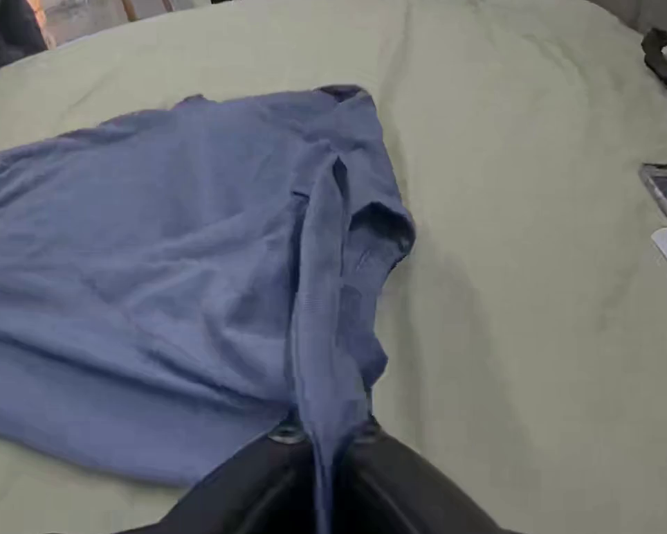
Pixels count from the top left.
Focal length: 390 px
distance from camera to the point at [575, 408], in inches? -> 6.6 in or so.
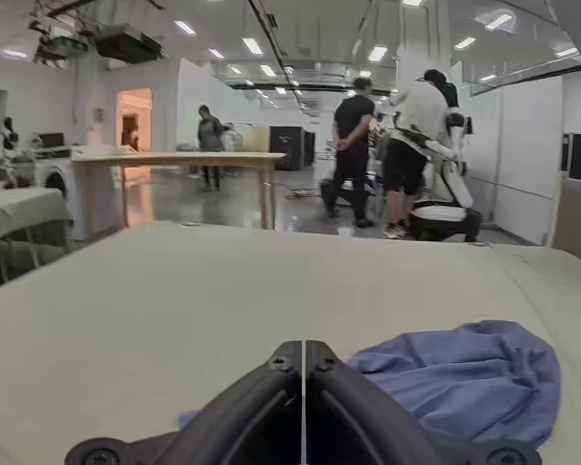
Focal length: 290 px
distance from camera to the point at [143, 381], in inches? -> 15.3 in or so.
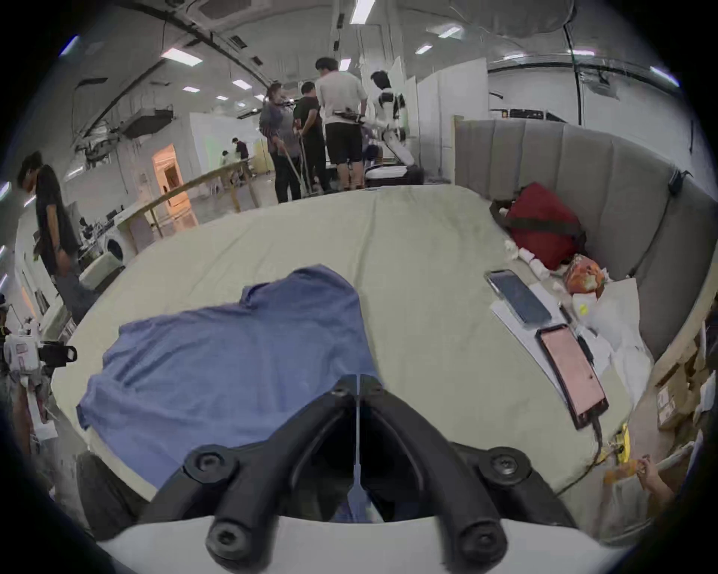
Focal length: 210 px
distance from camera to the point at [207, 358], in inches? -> 10.7 in or so.
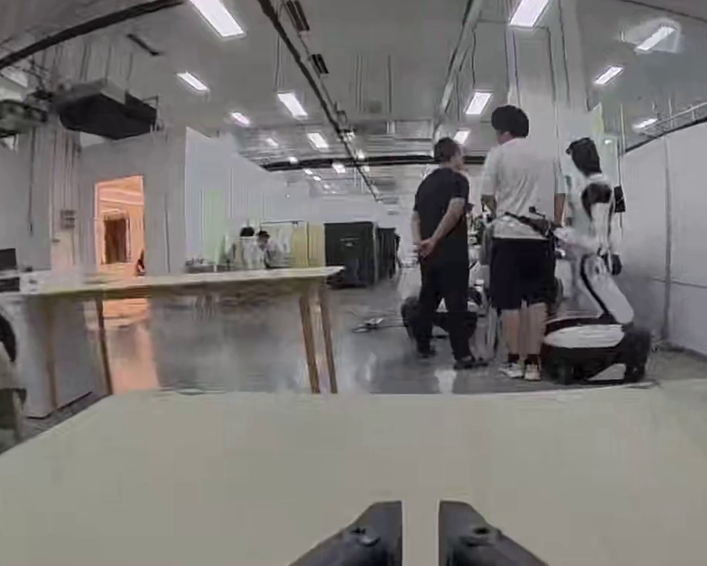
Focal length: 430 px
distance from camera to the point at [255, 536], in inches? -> 20.8 in or so.
